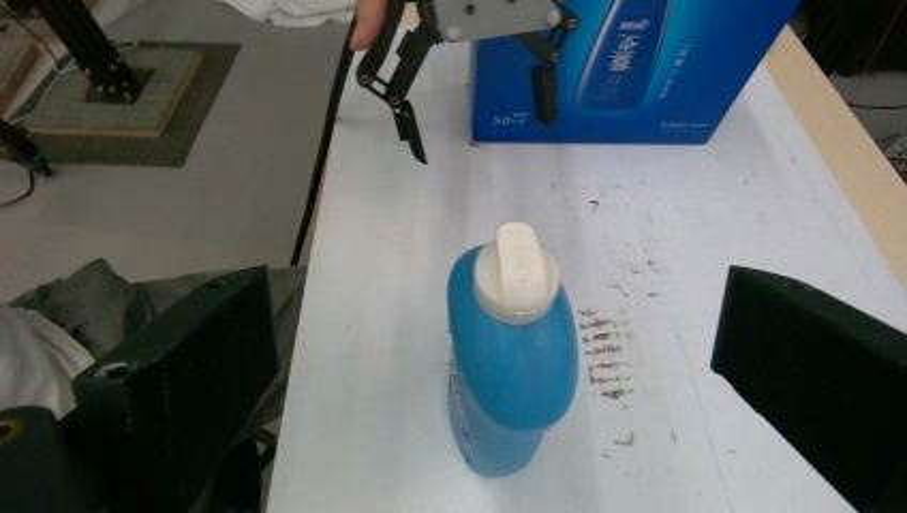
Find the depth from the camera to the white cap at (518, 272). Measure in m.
around 0.167 m

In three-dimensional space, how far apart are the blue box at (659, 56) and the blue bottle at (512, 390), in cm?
around 34.5 cm

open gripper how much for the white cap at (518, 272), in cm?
around 3.3 cm

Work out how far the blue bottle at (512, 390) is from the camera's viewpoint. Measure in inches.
around 7.2 in

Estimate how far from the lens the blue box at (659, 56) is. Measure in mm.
around 396 mm

